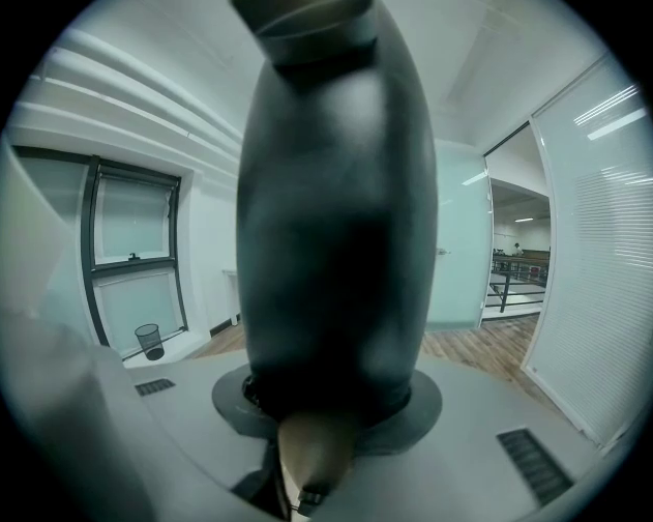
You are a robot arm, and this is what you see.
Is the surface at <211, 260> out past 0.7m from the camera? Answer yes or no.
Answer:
Yes
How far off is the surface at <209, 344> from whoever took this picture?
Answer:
1.37m
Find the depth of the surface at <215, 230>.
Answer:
1.55m
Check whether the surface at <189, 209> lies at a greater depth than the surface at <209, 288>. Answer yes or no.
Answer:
No
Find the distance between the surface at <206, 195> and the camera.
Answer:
1.35m
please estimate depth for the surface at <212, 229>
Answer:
1.50m
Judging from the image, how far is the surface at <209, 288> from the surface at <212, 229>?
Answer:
0.65m
